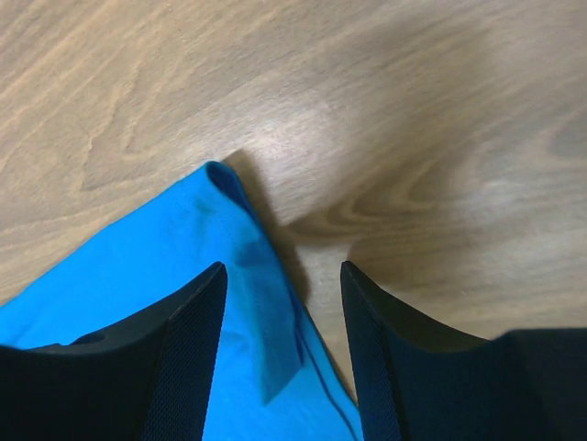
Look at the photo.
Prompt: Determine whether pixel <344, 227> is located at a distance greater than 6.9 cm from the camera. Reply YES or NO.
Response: YES

